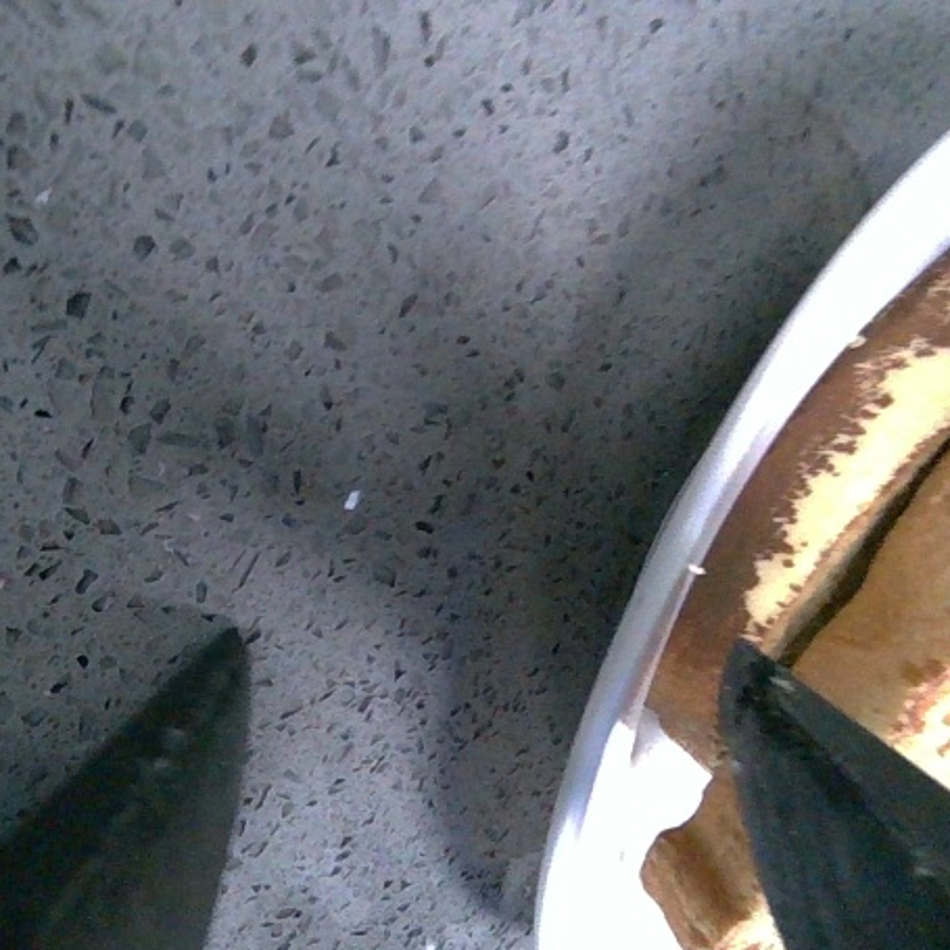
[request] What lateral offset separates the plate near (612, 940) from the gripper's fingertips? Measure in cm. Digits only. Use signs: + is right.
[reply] 2.4
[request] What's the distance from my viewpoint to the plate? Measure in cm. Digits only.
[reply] 13.3
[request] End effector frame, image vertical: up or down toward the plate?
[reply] down
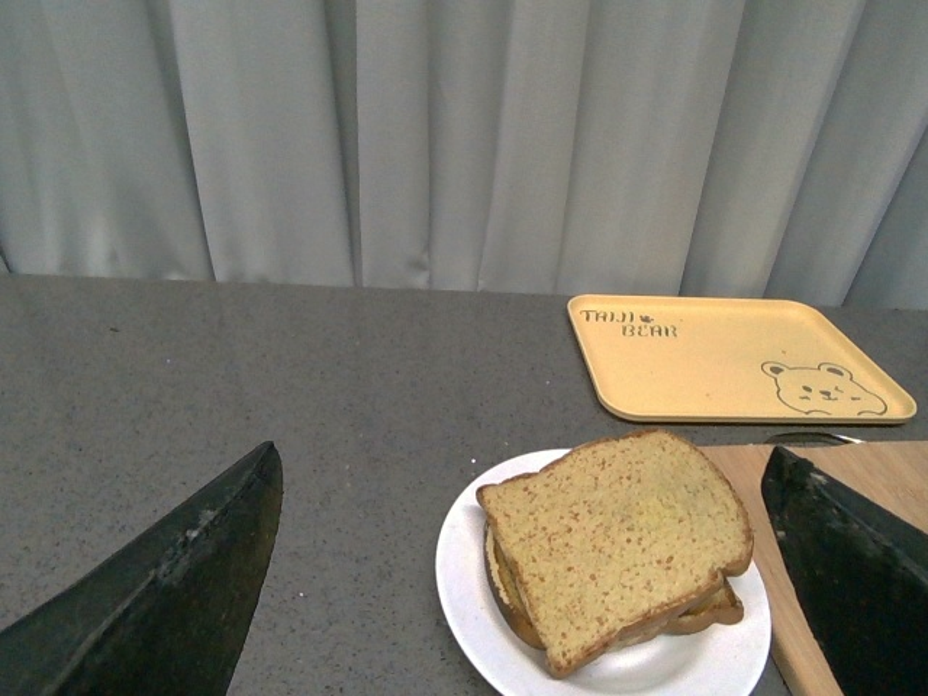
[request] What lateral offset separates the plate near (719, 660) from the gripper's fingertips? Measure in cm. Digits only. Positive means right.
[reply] 13.2
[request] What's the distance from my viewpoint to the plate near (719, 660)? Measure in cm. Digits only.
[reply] 31.7
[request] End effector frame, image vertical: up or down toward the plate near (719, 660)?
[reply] down
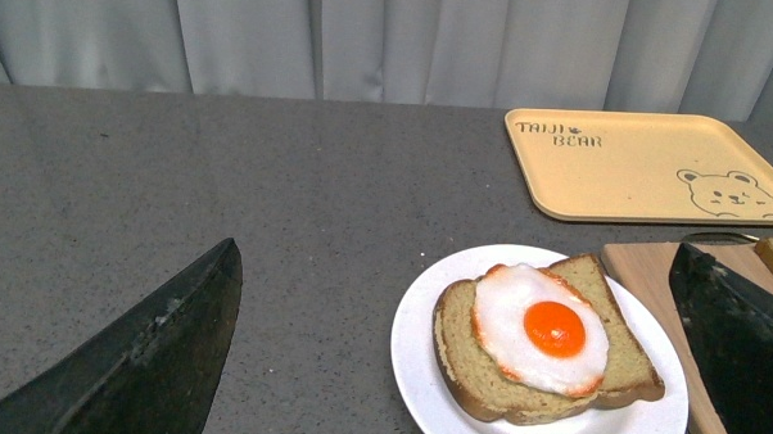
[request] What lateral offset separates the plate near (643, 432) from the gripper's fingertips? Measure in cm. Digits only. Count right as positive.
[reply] 14.1
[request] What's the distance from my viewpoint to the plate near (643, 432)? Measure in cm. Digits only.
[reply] 32.1
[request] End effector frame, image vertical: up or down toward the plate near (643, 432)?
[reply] down
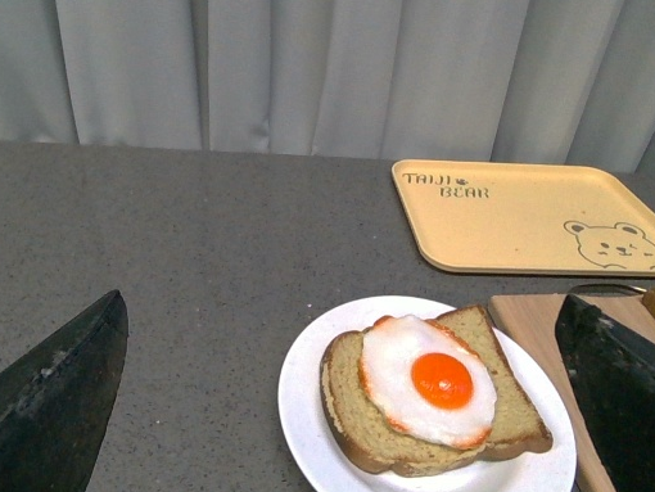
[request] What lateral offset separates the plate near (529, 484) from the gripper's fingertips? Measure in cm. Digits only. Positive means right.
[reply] 14.0
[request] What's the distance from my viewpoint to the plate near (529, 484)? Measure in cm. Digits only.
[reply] 32.0
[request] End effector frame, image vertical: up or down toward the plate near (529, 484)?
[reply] down
